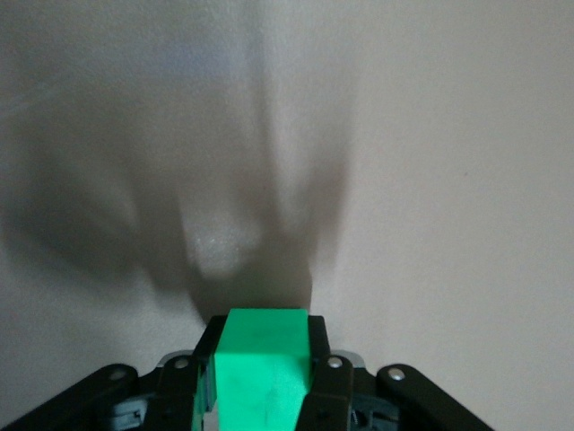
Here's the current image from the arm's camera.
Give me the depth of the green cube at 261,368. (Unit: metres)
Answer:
~0.124 metres.
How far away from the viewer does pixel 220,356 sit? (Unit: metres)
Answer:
~0.122 metres.
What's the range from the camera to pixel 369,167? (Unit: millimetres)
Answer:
~145 millimetres.
